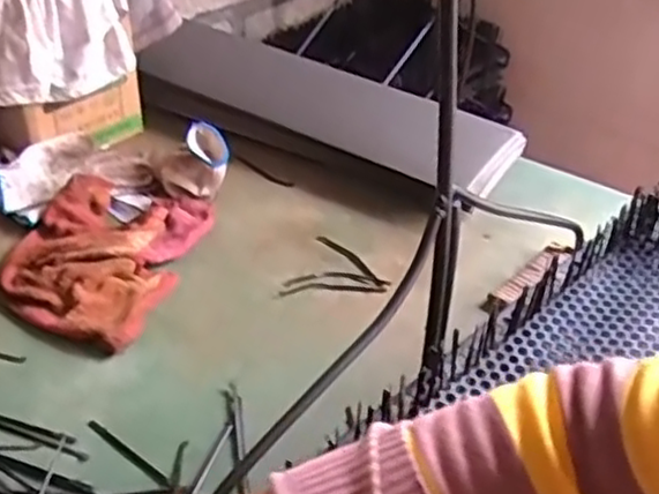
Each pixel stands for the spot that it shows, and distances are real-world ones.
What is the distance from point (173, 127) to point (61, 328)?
0.44 metres

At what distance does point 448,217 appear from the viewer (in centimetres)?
50.2

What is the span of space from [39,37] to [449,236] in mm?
558

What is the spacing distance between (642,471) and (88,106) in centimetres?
82.8

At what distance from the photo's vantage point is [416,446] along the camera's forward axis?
324 mm

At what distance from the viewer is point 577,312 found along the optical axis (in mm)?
621

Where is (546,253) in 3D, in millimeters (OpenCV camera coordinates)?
(225, 7, 818)

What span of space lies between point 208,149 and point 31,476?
44.2 cm

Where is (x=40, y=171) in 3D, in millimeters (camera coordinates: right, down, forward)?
(-338, -89, 927)

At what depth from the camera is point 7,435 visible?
2.036ft

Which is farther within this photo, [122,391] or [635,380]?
[122,391]

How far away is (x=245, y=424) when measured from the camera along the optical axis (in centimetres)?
63.3

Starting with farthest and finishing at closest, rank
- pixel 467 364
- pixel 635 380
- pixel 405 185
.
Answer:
pixel 405 185 → pixel 467 364 → pixel 635 380

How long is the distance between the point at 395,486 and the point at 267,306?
455 millimetres

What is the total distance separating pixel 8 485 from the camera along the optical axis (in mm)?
581

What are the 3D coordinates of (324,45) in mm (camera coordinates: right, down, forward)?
(-10, -434, 1702)

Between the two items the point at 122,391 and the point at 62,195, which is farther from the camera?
the point at 62,195

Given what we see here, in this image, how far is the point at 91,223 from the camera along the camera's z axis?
0.86 meters

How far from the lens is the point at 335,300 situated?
77.1 centimetres

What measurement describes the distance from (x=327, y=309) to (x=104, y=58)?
405 millimetres

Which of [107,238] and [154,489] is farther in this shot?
[107,238]

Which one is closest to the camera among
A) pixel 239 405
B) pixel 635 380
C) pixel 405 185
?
pixel 635 380

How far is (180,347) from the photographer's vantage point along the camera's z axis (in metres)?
0.70
